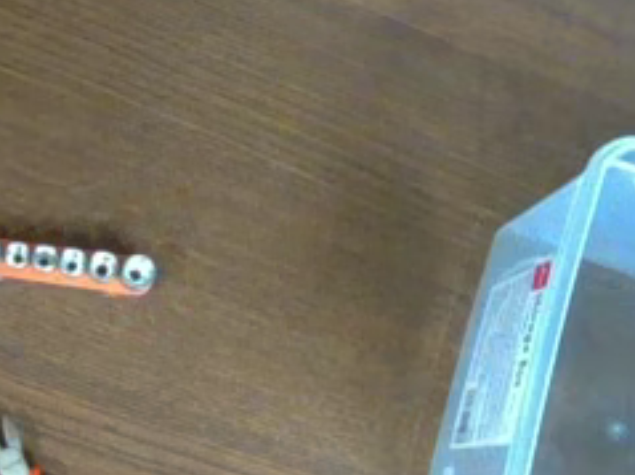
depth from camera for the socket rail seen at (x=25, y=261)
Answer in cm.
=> Approx. 38.3 cm.
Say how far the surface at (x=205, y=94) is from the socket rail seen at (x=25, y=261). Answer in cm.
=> Approx. 12.9 cm.
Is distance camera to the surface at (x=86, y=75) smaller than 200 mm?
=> No.
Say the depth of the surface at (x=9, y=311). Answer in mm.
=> Approx. 386 mm.
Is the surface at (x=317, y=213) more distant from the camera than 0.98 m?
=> No.
